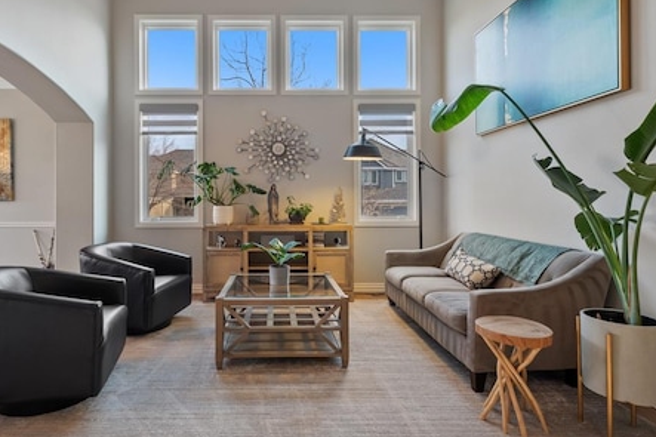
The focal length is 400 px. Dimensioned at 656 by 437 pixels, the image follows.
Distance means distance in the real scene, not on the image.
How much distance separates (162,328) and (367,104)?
3.60 meters

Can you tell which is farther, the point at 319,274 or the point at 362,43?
the point at 362,43

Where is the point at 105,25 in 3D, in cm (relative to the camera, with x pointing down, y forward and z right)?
(-238, 454, -275)

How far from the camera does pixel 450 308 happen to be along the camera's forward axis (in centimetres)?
292

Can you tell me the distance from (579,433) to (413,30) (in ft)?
15.3

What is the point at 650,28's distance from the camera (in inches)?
98.2

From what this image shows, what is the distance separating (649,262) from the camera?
2597mm

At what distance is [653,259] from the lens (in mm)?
2566

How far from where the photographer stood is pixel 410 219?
17.8ft

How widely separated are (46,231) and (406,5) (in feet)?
17.9

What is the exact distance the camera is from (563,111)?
3159 mm

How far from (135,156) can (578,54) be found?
4633 mm

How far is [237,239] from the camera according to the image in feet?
16.1

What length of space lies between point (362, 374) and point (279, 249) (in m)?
1.14

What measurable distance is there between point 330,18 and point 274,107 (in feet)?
4.49

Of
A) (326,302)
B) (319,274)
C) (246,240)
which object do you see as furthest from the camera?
(246,240)

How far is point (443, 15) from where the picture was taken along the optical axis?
526 centimetres

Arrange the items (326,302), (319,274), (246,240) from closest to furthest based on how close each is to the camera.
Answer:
1. (326,302)
2. (319,274)
3. (246,240)

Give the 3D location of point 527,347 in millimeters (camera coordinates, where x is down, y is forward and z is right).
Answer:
(636, 2203, 981)

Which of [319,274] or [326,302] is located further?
[319,274]

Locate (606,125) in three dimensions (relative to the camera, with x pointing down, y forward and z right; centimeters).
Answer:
(-62, 281, 178)

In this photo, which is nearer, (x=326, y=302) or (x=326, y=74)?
(x=326, y=302)

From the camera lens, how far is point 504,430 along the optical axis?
89.7 inches
